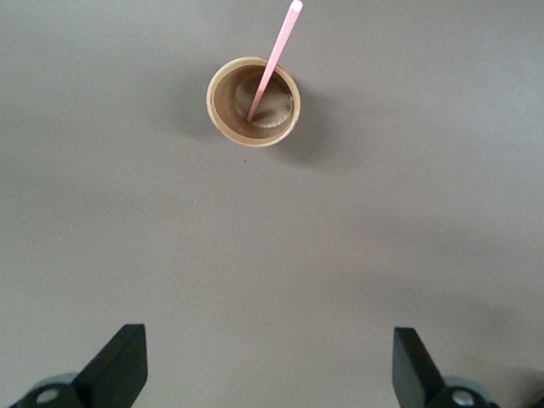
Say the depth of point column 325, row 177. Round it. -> 51 centimetres.
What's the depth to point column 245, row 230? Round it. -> 54 centimetres.
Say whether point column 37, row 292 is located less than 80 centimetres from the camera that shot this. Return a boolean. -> True
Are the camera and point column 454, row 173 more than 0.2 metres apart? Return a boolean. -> True
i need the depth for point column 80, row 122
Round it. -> 52 centimetres.
